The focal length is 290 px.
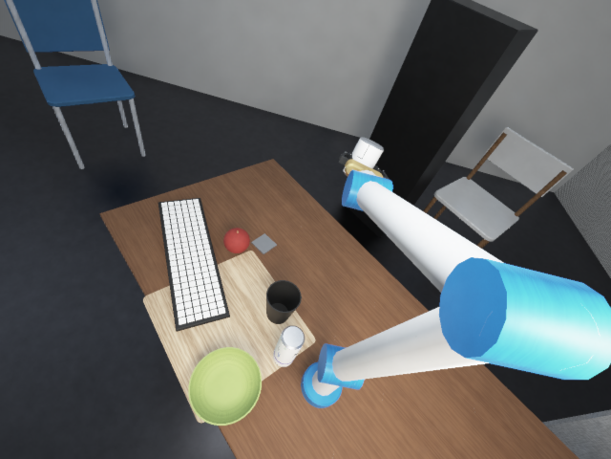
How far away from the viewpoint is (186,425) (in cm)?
120.7

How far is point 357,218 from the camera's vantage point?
222.5 centimetres

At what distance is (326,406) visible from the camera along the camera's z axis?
67.6 cm

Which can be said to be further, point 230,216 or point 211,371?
point 230,216

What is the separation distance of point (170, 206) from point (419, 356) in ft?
2.849

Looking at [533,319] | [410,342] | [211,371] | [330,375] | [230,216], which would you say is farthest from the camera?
[230,216]

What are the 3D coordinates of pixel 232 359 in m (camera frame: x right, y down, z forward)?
(-0.172, 0.305, 0.695)

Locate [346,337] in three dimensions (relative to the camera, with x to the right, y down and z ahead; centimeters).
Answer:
(11.1, 29.5, 81.0)

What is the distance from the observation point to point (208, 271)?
2.709ft

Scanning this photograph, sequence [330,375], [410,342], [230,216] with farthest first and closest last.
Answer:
[230,216] → [330,375] → [410,342]

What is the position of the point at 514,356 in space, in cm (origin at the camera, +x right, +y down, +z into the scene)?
(13.3, 8.1, 18.8)

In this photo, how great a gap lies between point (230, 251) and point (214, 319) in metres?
0.207

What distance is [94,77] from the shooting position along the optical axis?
5.986 feet

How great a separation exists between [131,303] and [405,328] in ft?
4.995

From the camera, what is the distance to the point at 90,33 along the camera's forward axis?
1791 mm

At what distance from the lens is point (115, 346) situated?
1.328 m

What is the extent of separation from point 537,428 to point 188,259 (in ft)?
3.386

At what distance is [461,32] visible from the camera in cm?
129.8

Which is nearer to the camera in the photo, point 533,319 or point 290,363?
point 533,319

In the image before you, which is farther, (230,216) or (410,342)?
(230,216)

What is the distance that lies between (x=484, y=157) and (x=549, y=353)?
6.829 feet

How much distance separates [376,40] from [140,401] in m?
2.798

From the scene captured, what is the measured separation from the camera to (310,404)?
0.678m
